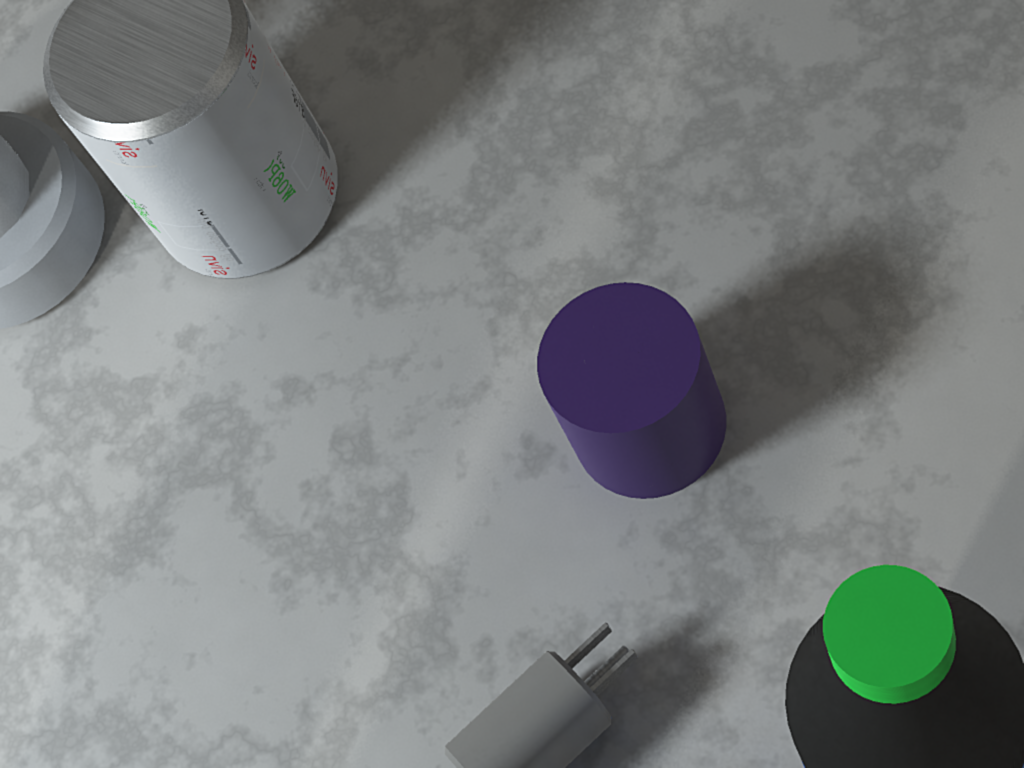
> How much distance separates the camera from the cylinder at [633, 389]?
About 706 millimetres from the camera.
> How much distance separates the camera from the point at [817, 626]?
About 571 millimetres from the camera.
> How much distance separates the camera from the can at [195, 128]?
About 736 millimetres from the camera.
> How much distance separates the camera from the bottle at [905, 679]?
About 506 millimetres from the camera.
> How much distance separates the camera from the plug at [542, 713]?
About 689 millimetres from the camera.
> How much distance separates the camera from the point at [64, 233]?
About 819 millimetres from the camera.
